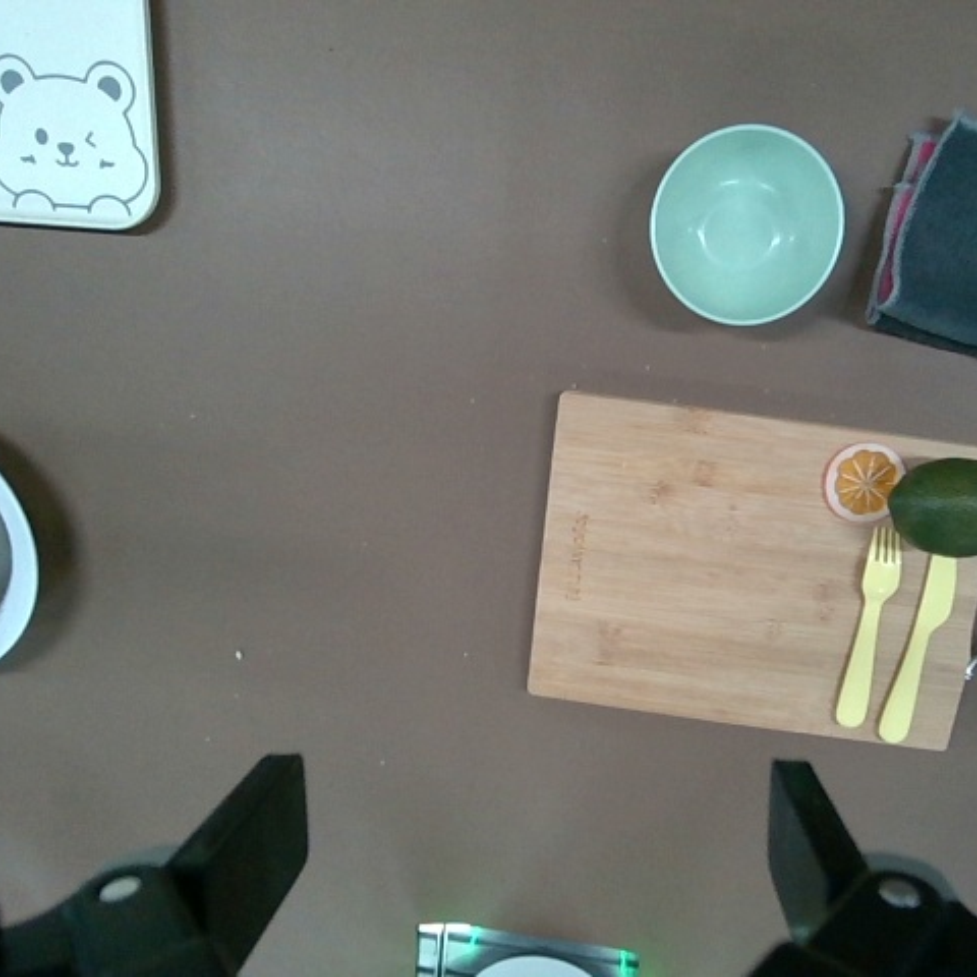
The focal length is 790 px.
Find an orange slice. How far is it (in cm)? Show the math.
Pixel: (866, 469)
Edge pixels: (844, 518), (876, 444)
Apparent size = √((876 - 844)² + (518 - 444)²) = 81 px
True size ≈ 5.7 cm
Distance from the camera = focal length × true size / apparent size = 790 × 5.7 / 81 = 55.6 cm
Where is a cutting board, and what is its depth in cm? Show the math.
Pixel: (699, 570)
Edge pixels: (750, 726), (791, 421)
Apparent size = √((791 - 750)² + (726 - 421)²) = 308 px
True size ≈ 23.8 cm
Distance from the camera = focal length × true size / apparent size = 790 × 23.8 / 308 = 61.0 cm
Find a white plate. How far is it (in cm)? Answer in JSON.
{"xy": [11, 575], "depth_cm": 61.9}
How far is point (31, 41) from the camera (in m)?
0.542
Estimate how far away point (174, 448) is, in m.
0.607
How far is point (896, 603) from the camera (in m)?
0.576
